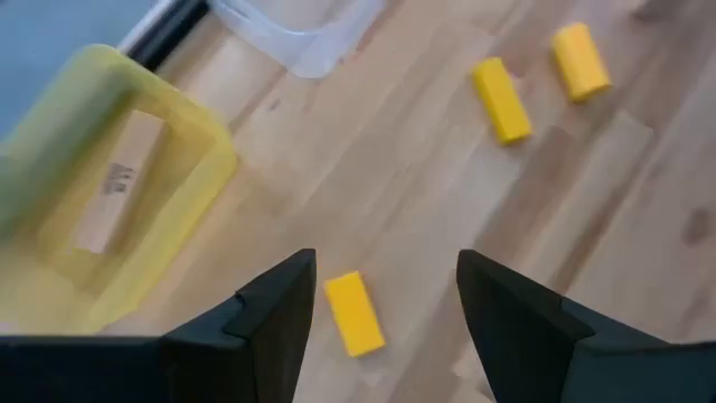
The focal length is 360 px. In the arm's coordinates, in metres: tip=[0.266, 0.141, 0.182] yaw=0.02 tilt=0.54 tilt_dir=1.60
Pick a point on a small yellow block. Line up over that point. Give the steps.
Small yellow block: pixel (354, 314)
Where the gripper would land: (374, 273)
Offset right in the picture ≈ -0.017 m
Offset up in the picture ≈ -0.031 m
Picture right, in the arm's axes = (cos(yaw), sin(yaw)) = (cos(0.02), sin(0.02)) = (1.000, 0.020)
Picture up, in the arm's axes = (-sin(yaw), cos(yaw)) = (-0.020, 1.000)
Move = offset right × picture right + offset up × picture up = -0.017 × (1.000, 0.020) + (-0.031) × (-0.020, 1.000) = (-0.016, -0.031) m
New position = tip + move = (0.266, 0.141) + (-0.016, -0.031) = (0.250, 0.110) m
Length of the move = √((-0.016)² + (-0.031)²) = 0.035 m
Lined up before moving (within 0.02 m)? 0.035 ≥ 0.02, so no
